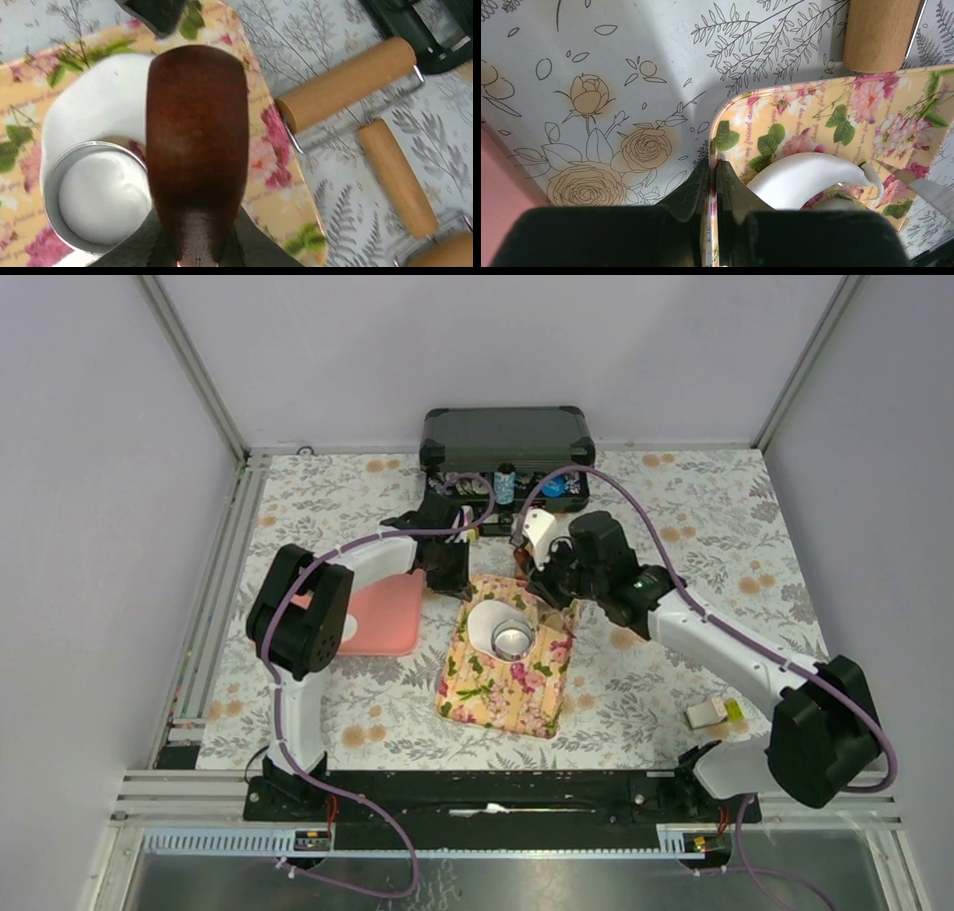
the dark wooden handle at [198, 138] depth (from camera): 6.1 centimeters
measured depth of the dough at [88, 93]: 28.2 centimeters
the dough at [88, 93]–the spot at pixel [238, 77] distance: 24.2 centimeters
farther target (the spot at pixel [64, 204], the spot at pixel [273, 163]): The spot at pixel [273, 163]
camera depth of the round silver tin at [102, 195]: 27.3 centimeters
depth order the spot at pixel [65, 48] vs the spot at pixel [295, 61] - farther: The spot at pixel [295, 61]
